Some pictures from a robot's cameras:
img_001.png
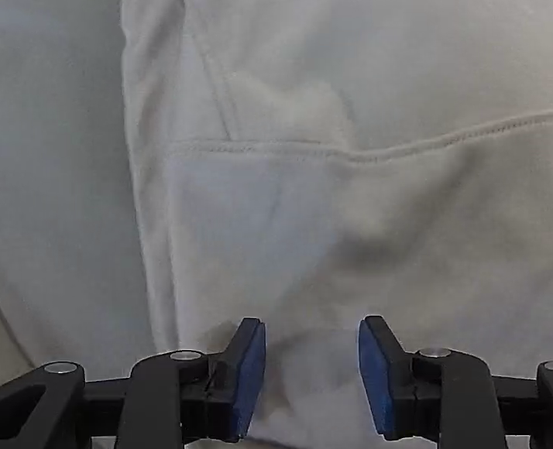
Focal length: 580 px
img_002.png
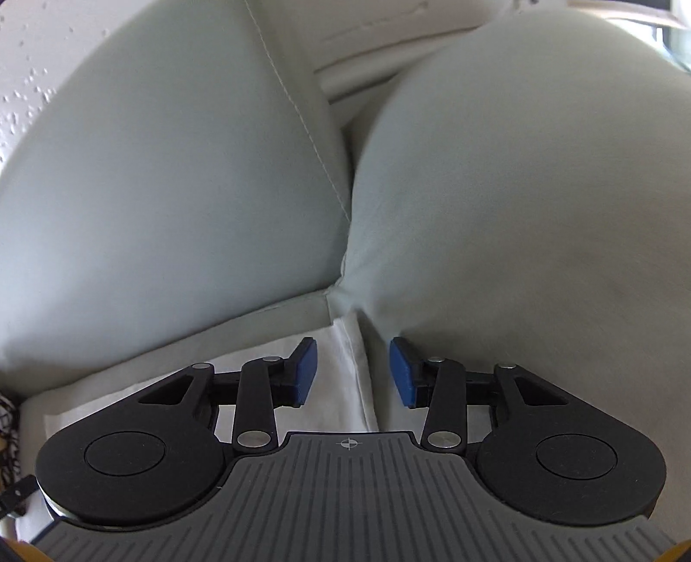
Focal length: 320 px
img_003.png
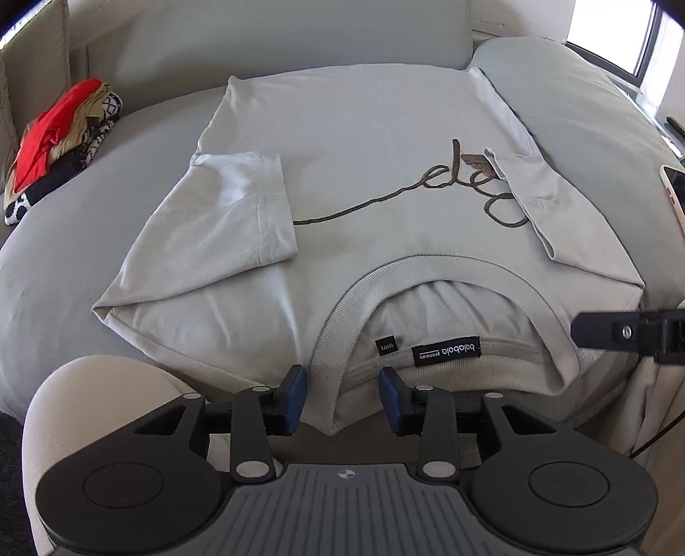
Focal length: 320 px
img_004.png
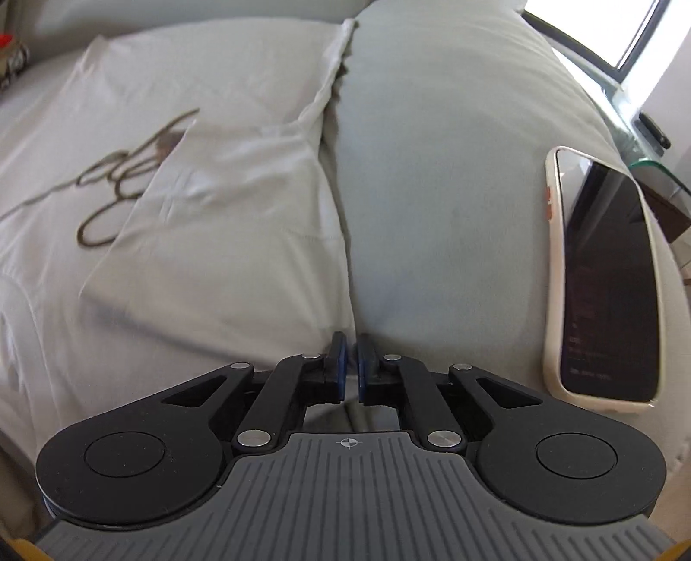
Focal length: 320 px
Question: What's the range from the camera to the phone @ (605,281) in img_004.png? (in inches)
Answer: 5.4 inches.

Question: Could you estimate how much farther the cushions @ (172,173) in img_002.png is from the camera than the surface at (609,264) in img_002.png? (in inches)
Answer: 3.1 inches.

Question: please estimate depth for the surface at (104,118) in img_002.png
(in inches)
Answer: 5.5 inches.

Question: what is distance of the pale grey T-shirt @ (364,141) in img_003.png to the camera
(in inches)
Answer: 12.1 inches.

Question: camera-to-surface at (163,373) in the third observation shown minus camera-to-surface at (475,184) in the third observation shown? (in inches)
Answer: -4.0 inches.

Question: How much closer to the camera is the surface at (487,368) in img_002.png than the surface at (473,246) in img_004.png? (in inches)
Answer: 1.8 inches.

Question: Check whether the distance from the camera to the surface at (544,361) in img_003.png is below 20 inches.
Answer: Yep.

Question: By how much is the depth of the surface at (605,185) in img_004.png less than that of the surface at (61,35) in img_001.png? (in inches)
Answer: 2.4 inches.

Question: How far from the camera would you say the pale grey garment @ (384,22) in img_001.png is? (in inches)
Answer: 6.8 inches.

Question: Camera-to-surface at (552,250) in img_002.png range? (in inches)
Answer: 4.1 inches.

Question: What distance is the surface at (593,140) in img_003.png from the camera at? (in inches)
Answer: 11.2 inches.

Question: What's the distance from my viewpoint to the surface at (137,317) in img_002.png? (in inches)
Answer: 8.9 inches.

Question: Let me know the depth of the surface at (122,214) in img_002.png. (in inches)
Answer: 7.0 inches.

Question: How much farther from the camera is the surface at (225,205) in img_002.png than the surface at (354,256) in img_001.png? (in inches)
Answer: 1.0 inches.

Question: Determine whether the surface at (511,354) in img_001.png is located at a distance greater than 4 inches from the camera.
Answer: Yep.

